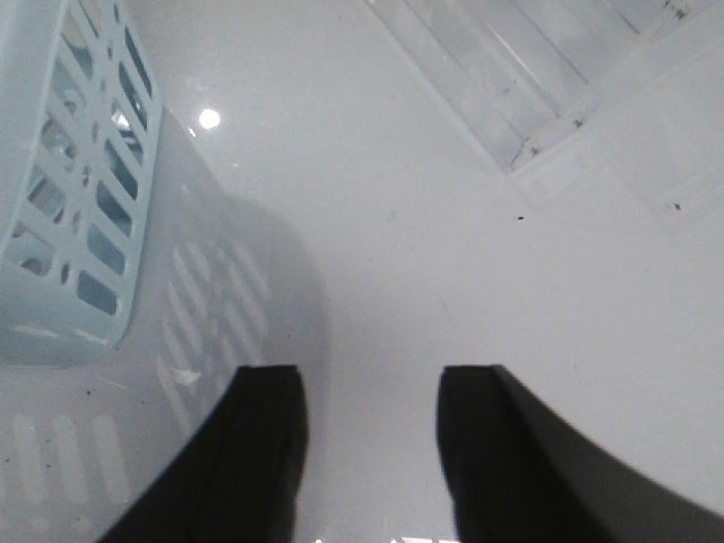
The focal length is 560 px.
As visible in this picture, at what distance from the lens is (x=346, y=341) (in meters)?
0.29

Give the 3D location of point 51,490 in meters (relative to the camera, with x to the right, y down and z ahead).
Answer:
(-0.145, 0.110, 0.266)

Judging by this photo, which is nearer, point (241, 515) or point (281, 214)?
point (241, 515)

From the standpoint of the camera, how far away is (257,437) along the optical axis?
3.58 inches

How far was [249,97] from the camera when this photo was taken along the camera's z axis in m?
0.33

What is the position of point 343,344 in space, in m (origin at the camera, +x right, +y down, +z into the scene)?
(-0.008, 0.044, 0.287)

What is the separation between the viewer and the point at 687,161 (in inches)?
12.60

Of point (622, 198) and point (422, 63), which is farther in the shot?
point (422, 63)

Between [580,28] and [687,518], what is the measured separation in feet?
1.11

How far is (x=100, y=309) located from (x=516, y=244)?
0.686ft

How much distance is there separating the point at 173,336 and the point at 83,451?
0.07 m

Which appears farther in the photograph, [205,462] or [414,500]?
[414,500]

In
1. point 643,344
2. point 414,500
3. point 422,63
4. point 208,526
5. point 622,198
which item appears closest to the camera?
point 208,526

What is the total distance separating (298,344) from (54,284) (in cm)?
12.6

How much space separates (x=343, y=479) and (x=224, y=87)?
0.745 feet

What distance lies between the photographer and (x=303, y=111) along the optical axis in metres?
0.33

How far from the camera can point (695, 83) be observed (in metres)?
0.34

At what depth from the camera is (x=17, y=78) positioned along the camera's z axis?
125 mm

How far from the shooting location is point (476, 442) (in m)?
0.09

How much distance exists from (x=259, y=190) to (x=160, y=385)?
11.5cm

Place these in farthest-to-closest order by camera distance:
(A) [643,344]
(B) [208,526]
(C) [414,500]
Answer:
(A) [643,344], (C) [414,500], (B) [208,526]

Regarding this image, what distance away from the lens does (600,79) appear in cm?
33.5

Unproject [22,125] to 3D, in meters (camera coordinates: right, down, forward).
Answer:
(-0.077, -0.031, 0.129)
